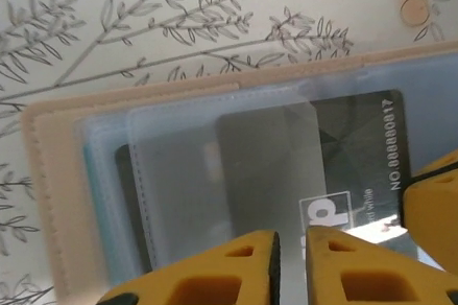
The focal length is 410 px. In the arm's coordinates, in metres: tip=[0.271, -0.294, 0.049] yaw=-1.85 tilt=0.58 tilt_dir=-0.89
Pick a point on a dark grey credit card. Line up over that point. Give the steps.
Dark grey credit card: at (361, 138)
Spot straight below the gripper: (263, 222)
Gap right in the image ≈ 0.028 m
Gap up in the image ≈ 0.023 m
Image right, in the arm's axes = (cos(yaw), sin(yaw)) = (cos(-1.85), sin(-1.85)) = (-0.276, -0.961)
Image up, in the arm's axes = (-sin(yaw), cos(yaw)) = (0.961, -0.276)
Move = gap right * image right + gap up * image up = 0.028 * (-0.276, -0.961) + 0.023 * (0.961, -0.276) = (0.014, -0.033) m
Target = tip + move = (0.271, -0.294) + (0.014, -0.033) = (0.285, -0.327) m
Length of the move = sqrt(0.014^2 + (-0.033)^2) = 0.036 m
Lined up already (within 0.02 m)? 0.036 >= 0.02, so no
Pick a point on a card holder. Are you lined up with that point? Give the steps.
Card holder: at (48, 190)
Spot straight below the gripper: (263, 222)
Gap right in the image ≈ -0.056 m
Gap up in the image ≈ 0.011 m
Image right, in the arm's axes = (cos(yaw), sin(yaw)) = (cos(-1.85), sin(-1.85)) = (-0.276, -0.961)
Image up, in the arm's axes = (-sin(yaw), cos(yaw)) = (0.961, -0.276)
Move = gap right * image right + gap up * image up = -0.056 * (-0.276, -0.961) + 0.011 * (0.961, -0.276) = (0.026, 0.051) m
Target = tip + move = (0.271, -0.294) + (0.026, 0.051) = (0.297, -0.243) m
Length of the move = sqrt(0.026^2 + 0.051^2) = 0.057 m
Lined up (within 0.02 m)? 0.057 >= 0.02, so no
